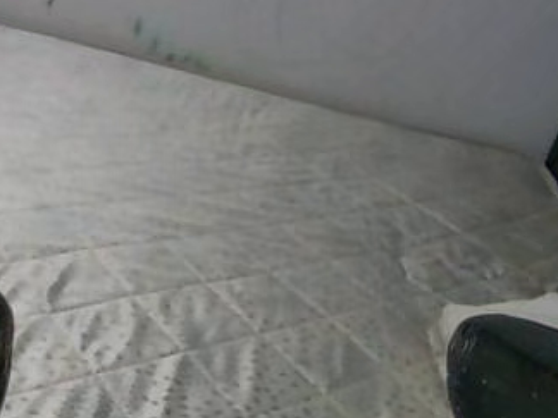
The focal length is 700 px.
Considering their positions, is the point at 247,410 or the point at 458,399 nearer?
the point at 458,399

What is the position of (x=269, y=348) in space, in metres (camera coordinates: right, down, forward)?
(-0.010, 0.142, 0.706)

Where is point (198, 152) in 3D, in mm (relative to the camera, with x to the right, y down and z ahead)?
(-125, -87, 1089)

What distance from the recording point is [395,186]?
116.6cm

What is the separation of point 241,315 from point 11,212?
30.4 cm

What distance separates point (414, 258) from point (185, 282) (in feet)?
1.13

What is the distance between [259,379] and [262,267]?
20.4 cm

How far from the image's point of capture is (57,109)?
1099 millimetres

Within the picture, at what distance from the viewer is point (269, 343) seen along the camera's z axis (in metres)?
0.71

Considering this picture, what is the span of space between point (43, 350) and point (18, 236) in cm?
19.5

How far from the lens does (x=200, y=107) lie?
1.26 m

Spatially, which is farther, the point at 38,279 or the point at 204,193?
the point at 204,193

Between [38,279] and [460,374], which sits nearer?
[460,374]

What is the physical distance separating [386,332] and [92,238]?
0.35 metres

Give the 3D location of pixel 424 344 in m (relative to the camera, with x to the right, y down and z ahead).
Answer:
(0.160, 0.152, 0.790)

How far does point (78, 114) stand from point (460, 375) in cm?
107.0

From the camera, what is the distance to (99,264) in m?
0.76

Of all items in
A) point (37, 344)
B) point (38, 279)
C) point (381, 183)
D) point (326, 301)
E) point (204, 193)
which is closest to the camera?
point (37, 344)

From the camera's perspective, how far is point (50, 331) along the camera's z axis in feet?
2.09

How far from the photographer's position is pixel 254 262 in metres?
0.85

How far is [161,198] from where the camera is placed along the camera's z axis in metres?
0.93

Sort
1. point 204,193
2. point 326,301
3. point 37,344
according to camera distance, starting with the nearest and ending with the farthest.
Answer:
point 37,344 < point 326,301 < point 204,193

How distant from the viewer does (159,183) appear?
3.154 feet
